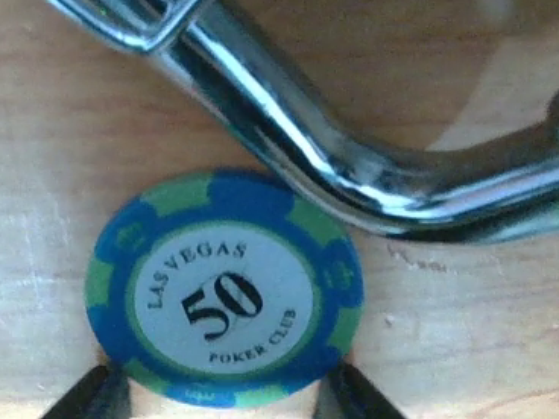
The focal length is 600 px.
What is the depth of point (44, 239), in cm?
8.4
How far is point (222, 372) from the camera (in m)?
0.087
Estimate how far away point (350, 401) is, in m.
0.076
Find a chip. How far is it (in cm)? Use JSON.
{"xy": [227, 287], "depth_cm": 8.1}
